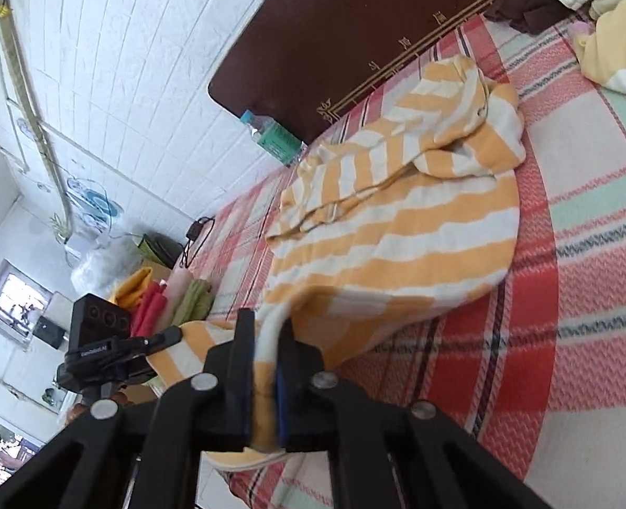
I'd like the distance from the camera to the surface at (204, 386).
0.078m

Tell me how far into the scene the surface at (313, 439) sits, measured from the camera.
0.070m

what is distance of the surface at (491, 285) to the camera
0.183m

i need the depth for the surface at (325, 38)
0.447m

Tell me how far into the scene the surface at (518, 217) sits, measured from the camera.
0.186m

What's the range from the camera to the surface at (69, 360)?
0.260m

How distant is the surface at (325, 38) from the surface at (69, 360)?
0.586m

